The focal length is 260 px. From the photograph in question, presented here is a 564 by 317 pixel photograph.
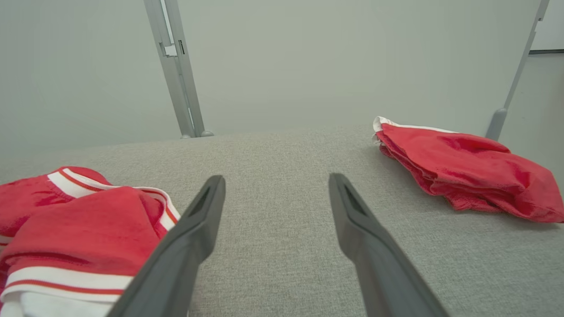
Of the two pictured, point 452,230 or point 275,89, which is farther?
point 275,89

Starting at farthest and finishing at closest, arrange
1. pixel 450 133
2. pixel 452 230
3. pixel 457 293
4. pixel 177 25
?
pixel 177 25 → pixel 450 133 → pixel 452 230 → pixel 457 293

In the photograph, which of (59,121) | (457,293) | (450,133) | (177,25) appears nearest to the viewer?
(457,293)

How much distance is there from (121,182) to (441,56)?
840 millimetres

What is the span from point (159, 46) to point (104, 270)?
657 mm

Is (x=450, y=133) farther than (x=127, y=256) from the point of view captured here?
Yes

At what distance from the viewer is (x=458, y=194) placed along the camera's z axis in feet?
0.886

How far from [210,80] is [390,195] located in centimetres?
59.4

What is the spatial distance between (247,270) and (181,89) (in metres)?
0.636

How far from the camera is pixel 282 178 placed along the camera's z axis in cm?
33.1

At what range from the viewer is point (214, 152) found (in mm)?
401

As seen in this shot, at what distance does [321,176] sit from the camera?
33.1 centimetres

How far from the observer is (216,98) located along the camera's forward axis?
0.753 metres

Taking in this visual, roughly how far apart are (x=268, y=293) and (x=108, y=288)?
0.112m

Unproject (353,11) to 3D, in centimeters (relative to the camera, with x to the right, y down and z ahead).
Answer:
(18.2, -37.4, 67.2)

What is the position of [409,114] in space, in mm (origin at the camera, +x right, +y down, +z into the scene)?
(395, -137, 829)

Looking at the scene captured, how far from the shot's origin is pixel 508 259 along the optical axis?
22.8 cm

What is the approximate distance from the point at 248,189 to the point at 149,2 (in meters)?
0.588

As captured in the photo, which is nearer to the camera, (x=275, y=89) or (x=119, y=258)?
(x=119, y=258)

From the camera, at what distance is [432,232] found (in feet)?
0.834

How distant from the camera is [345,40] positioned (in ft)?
2.314

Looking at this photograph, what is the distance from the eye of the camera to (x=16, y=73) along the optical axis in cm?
65.0

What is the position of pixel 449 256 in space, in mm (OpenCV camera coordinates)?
(145, 85, 231)
